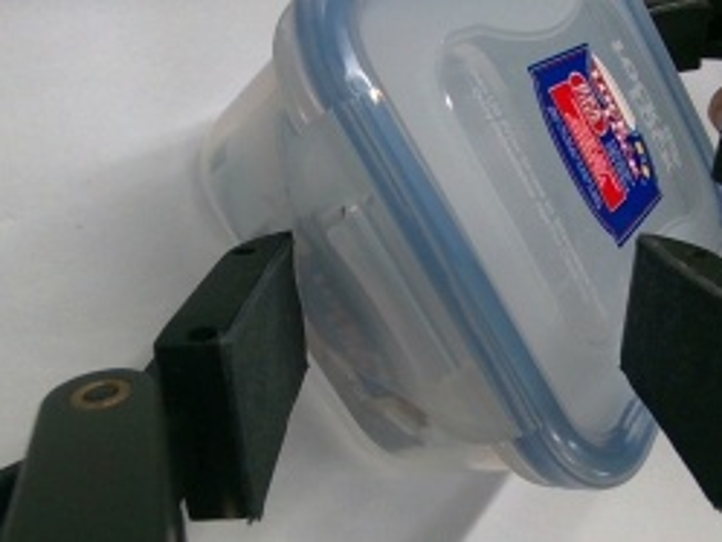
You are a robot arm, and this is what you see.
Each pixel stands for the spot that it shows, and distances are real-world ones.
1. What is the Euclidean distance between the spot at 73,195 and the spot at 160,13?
About 4.6 cm.
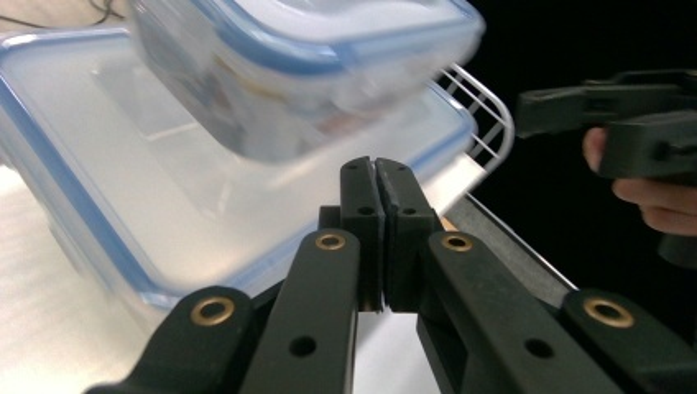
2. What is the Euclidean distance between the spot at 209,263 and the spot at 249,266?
About 1.1 cm.
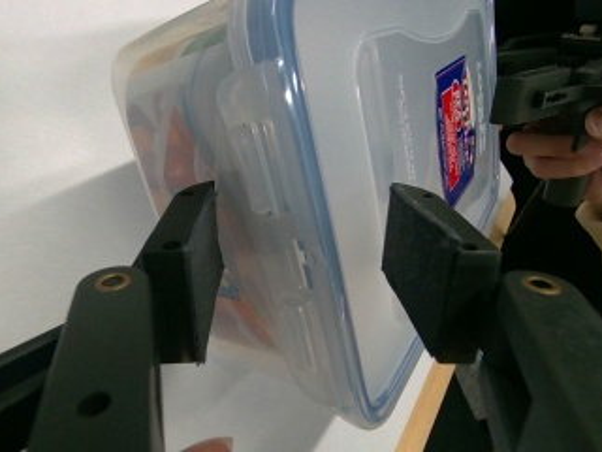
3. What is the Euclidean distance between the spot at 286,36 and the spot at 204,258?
About 5.1 cm.
